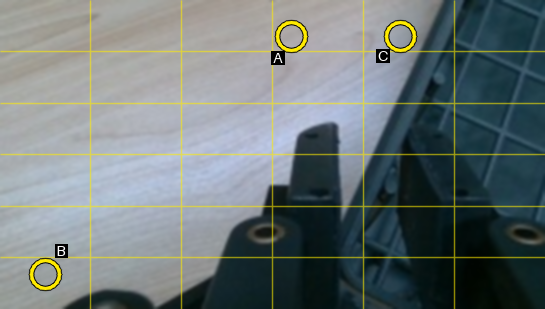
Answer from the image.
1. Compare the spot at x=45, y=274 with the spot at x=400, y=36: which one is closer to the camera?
the spot at x=45, y=274
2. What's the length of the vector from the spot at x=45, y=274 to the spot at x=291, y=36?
142 millimeters
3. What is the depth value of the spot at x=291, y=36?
215 millimeters
